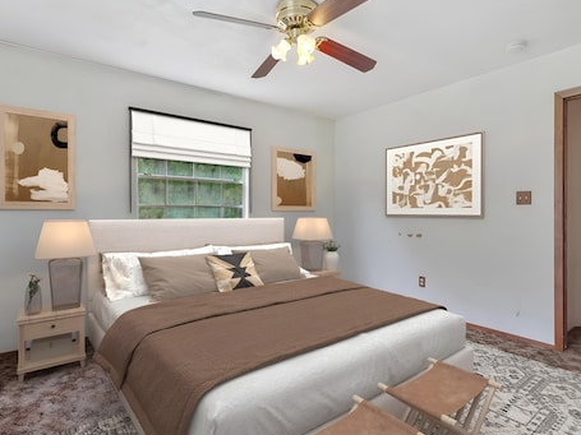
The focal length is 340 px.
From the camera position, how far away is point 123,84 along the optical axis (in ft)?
11.4

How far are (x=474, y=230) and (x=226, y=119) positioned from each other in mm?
3062

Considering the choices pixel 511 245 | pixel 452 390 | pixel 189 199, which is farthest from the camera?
pixel 189 199

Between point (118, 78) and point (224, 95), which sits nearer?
point (118, 78)

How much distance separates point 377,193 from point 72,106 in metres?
3.49

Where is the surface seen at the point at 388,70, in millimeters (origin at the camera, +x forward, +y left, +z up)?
(3372, -989, 1461)

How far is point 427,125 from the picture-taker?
12.9 feet

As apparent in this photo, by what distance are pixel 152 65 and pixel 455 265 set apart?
373cm

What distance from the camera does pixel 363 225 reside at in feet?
15.5

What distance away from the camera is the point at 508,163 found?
326cm

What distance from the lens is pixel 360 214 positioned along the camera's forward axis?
188 inches

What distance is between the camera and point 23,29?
2.74 metres

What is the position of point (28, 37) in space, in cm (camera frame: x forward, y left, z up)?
(286, 208, 144)

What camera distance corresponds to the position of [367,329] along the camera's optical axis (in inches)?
76.6

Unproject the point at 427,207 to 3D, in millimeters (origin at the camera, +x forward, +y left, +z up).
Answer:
(3931, -1617, 119)

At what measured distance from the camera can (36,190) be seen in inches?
120

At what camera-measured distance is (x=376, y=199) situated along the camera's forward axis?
4.55m

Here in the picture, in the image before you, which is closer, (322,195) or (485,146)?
(485,146)

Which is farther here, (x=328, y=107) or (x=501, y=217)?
(x=328, y=107)

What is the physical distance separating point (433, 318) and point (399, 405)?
2.07 feet

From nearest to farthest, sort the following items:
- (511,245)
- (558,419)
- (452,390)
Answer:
(452,390) → (558,419) → (511,245)

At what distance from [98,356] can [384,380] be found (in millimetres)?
1792

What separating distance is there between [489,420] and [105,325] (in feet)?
8.90
